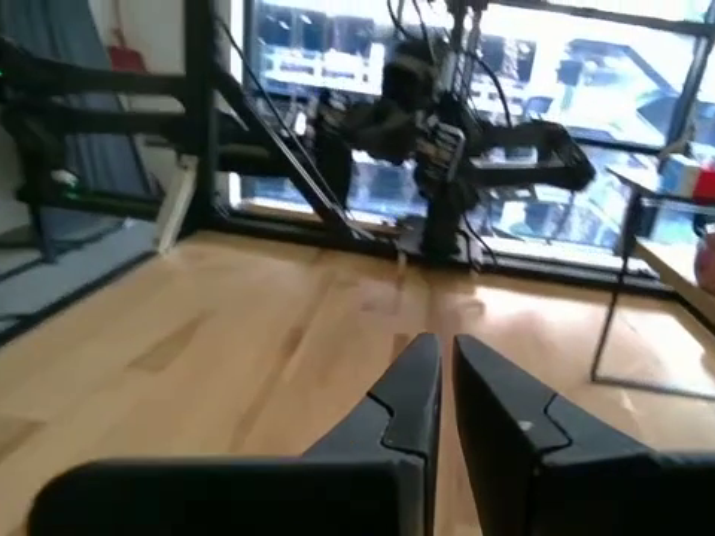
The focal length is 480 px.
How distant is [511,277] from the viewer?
2.281 feet

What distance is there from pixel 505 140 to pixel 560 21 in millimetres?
3168

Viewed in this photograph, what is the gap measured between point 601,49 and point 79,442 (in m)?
3.817

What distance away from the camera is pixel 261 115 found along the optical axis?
69.6 centimetres

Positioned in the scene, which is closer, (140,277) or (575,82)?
(140,277)

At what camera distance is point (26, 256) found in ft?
9.037

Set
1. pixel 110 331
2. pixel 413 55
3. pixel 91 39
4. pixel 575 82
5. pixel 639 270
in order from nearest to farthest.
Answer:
pixel 110 331 → pixel 413 55 → pixel 639 270 → pixel 91 39 → pixel 575 82

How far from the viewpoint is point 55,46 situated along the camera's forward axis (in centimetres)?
266.3

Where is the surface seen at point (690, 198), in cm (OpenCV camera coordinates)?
(149.0, -31.1, 200.8)

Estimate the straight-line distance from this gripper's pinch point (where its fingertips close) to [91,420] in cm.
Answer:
33.5

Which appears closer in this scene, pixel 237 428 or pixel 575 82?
pixel 237 428

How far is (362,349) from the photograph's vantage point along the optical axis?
0.475 m

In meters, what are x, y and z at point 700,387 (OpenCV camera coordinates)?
(0.351, 0.123, 0.457)

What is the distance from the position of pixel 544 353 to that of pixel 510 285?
0.609 feet

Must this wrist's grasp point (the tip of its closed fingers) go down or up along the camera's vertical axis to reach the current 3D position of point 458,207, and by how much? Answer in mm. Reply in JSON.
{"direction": "up", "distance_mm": 104}

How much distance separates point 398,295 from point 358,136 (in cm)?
20.0

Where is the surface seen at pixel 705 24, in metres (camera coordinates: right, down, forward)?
(2.370, -1.666, 3.036)

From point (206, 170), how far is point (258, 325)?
318mm

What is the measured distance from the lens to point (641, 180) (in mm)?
2236

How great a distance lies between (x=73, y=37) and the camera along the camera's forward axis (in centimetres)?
281.6

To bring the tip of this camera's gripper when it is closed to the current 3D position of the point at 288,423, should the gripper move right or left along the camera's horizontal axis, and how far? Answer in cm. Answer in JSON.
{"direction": "left", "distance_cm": 7.3}

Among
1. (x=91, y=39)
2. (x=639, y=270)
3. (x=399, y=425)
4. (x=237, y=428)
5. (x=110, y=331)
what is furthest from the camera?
(x=91, y=39)

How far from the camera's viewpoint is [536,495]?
5.6cm

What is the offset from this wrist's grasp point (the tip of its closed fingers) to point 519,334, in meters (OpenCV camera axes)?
(0.163, 0.057, 0.426)

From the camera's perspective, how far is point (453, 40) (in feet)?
1.990

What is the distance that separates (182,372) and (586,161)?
2.176ft

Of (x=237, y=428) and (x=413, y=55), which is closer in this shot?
(x=237, y=428)
